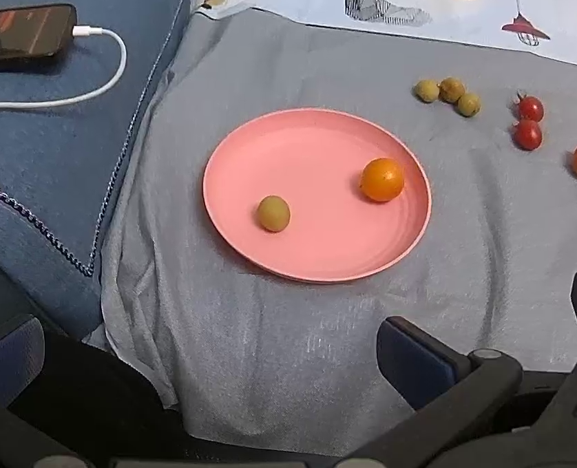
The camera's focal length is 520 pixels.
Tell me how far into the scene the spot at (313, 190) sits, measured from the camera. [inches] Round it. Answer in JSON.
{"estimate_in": 18}
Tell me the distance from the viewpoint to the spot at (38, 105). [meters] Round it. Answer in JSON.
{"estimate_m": 0.31}
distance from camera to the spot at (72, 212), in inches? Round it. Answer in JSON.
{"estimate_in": 13}
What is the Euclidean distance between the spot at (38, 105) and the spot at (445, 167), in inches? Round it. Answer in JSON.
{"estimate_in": 15}
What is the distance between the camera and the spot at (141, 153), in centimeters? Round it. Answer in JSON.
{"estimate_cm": 46}
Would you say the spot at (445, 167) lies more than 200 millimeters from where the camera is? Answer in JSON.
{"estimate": true}
